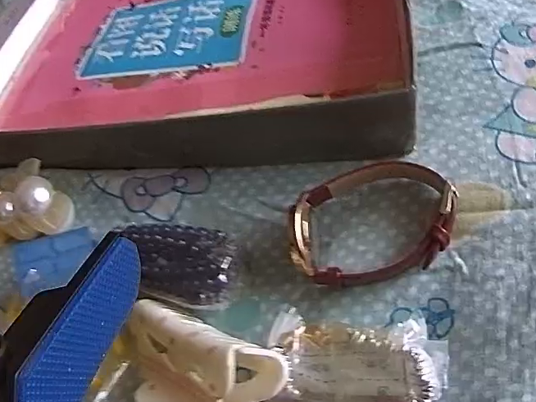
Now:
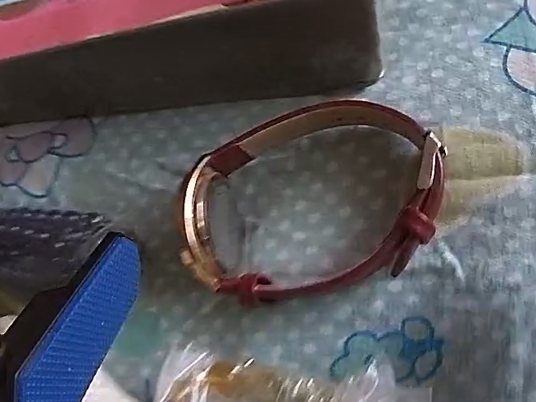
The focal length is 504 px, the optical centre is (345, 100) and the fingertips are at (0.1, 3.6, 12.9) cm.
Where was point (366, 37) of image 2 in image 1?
[406, 123]
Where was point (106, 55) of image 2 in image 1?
[217, 126]
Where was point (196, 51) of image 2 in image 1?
[286, 128]
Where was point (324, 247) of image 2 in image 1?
[378, 254]
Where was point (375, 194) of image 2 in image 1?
[411, 221]
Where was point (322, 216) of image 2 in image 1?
[377, 235]
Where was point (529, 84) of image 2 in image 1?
[511, 154]
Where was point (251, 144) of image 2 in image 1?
[332, 188]
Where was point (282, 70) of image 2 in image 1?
[347, 143]
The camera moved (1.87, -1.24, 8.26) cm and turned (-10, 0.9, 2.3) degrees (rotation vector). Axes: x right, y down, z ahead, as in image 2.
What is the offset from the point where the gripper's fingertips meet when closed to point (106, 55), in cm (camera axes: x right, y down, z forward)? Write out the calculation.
Same point in image 1: (217, 126)
Lens distortion: too large to triangulate
Depth by eye ≈ 13.7 cm
Right of the camera ≈ -7.0 cm
Down from the camera ≈ -1.3 cm
From the fingertips = (right, down, depth) - fingertips = (-7.0, -1.3, 13.7) - (0.1, 3.6, 12.9) = (-7.1, -4.9, 0.8) cm
Between the fingers? no
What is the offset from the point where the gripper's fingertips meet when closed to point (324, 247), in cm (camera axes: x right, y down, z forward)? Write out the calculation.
Same point in image 1: (378, 254)
Lens distortion: small
Without the rotation = (378, 254) rotated by (10, -0.9, -2.3) degrees = (373, 161)
Parallax in y = 161 - 247 = -86 px
Pixels from centre = 161 - 100 = 61 px
Depth = (focal length · move down - pixels from centre · move ahead) / parallax = (504 · (-1.24) - 61 · 8.26) / (-86) = (-624.96 - 503.86) / (-86) = -1128.82 / (-86) = 13.1 cm
Right of the camera = (x - centre x) · depth / focal length = (324 - 345) · 13.1 / 504 = -0.5 cm
Down from the camera = (y - centre y) · depth / focal length = (247 - 100) · 13.1 / 504 = 3.8 cm
From the fingertips = (right, down, depth) - fingertips = (-0.5, 3.8, 13.1) - (0.1, 3.6, 12.9) = (-0.6, 0.2, 0.2) cm
Between the fingers? yes
